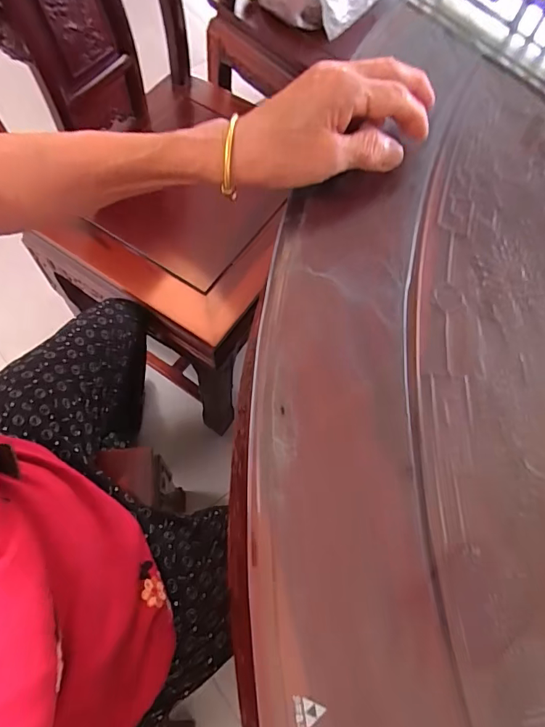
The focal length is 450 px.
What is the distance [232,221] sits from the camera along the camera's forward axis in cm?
91.8

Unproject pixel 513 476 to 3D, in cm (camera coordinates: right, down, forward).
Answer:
(13.1, 6.2, 26.2)

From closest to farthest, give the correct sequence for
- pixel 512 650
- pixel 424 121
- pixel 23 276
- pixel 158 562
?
pixel 512 650
pixel 424 121
pixel 158 562
pixel 23 276

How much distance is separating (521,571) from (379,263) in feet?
0.624

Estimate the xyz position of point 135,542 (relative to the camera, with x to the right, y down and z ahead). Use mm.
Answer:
(-134, 172, 421)

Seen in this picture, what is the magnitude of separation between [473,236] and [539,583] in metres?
0.216

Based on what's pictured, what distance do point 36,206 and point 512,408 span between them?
344 mm

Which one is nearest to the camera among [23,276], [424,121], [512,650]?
[512,650]

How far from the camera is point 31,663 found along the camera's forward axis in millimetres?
220

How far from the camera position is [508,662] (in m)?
0.225

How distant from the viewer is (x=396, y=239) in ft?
1.019

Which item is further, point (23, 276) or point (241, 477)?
point (23, 276)

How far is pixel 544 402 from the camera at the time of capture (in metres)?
0.284

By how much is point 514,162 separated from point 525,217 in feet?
0.173

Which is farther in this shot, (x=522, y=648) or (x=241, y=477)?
(x=241, y=477)

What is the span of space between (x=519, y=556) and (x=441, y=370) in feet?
0.345

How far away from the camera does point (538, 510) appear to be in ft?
0.844

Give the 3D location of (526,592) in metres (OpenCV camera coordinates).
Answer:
(0.126, 0.115, 0.239)

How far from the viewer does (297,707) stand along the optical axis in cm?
20.3

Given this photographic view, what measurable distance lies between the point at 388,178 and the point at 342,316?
0.128 meters

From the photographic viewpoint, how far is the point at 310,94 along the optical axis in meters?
0.274

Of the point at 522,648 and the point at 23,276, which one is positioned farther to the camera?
the point at 23,276

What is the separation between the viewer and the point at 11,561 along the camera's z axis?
245 millimetres
